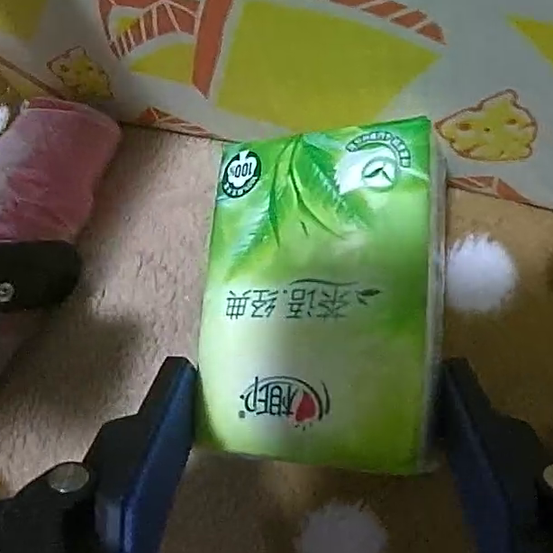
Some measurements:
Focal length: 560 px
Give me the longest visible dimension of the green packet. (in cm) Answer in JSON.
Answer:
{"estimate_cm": 6.9}
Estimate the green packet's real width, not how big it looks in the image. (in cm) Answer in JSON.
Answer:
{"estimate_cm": 4.9}
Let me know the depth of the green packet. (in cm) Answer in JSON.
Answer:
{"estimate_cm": 11.2}
